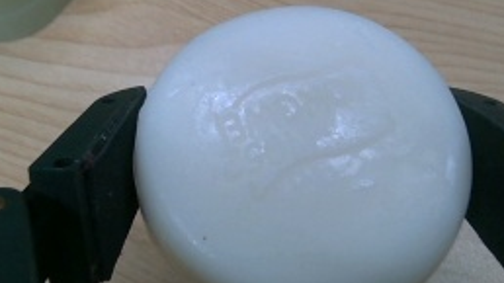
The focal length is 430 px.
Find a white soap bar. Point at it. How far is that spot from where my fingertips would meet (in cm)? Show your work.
Where the fingertips would meet: pixel (290, 124), depth ≈ 11.2 cm
White soap bar: pixel (301, 151), depth ≈ 7.0 cm
Ahead = object depth - fingertip depth = 7.0 - 11.2 = -4.2 cm
Right of the fingertips ≈ -0.1 cm
Down from the fingertips ≈ 0.2 cm
Distance = √(ahead² + right² + down²) = √((-4.2)² + (-0.1)² + 0.2²) = 4.2 cm
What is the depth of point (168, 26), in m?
0.17
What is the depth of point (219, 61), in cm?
7.8
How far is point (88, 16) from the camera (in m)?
0.17
